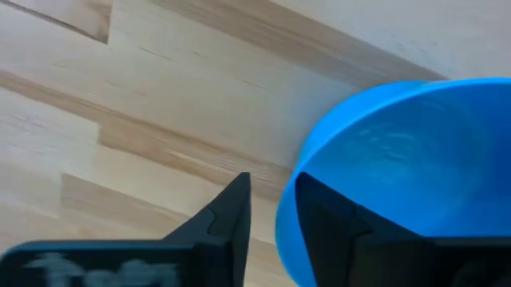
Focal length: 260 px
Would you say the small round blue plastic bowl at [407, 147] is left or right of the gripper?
Going by the photo, right.
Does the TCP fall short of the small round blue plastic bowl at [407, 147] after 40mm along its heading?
no
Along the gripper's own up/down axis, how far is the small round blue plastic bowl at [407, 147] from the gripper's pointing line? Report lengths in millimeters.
9mm up in the tool frame.
